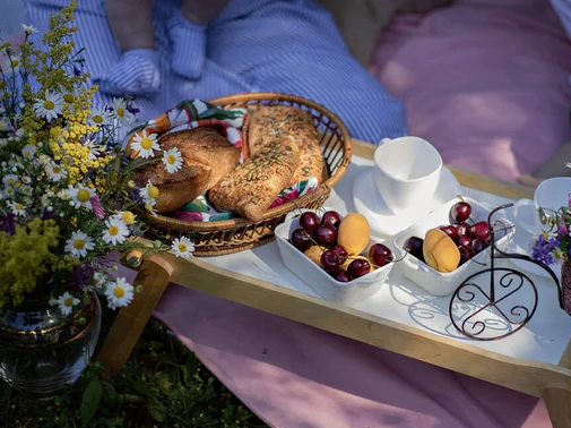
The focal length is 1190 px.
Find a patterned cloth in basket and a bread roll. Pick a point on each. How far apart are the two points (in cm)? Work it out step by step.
Patterned cloth in basket: at (230, 131), depth ≈ 144.8 cm
Bread roll: at (193, 169), depth ≈ 134.4 cm
Offset in the image plane ≈ 6.0 cm
Depth offset = 144.8 − 134.4 = 10.4 cm
Straight-line distance = √(offset in the image plane² + depth offset²) = √(6.0² + 10.4²) = 12.0 cm
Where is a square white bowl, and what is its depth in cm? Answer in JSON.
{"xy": [322, 276], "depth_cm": 131.4}
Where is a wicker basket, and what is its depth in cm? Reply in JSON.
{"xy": [275, 215], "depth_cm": 135.6}
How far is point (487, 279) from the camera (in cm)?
136.2
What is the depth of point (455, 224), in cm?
138.6
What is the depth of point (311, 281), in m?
1.342
